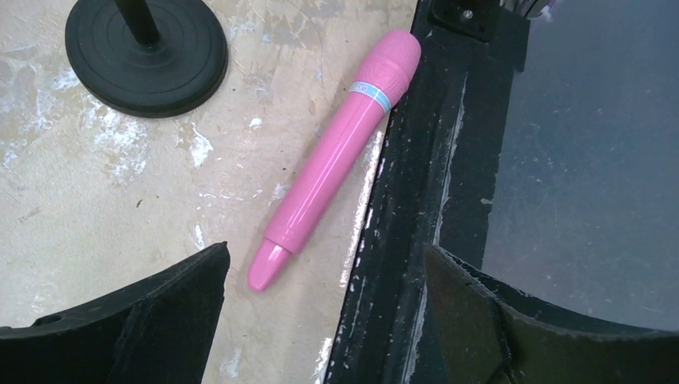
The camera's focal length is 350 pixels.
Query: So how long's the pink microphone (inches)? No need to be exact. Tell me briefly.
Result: 9 inches, roughly.
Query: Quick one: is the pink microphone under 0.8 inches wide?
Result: nope
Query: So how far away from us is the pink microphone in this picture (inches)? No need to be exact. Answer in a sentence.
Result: I'd say 10 inches.
